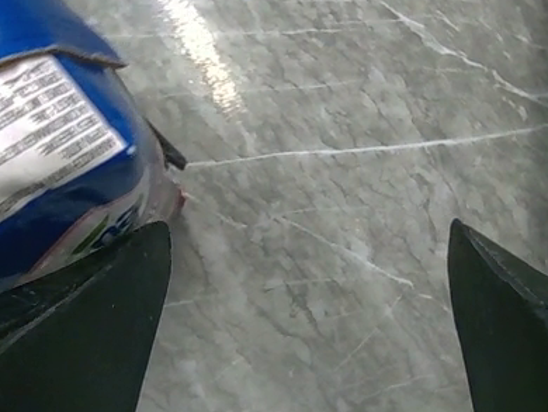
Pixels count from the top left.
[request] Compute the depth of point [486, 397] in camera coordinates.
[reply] 110 mm.
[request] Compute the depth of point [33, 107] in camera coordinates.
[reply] 93 mm.
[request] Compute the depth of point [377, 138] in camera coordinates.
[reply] 332 mm.
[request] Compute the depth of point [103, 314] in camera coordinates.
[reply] 112 mm.
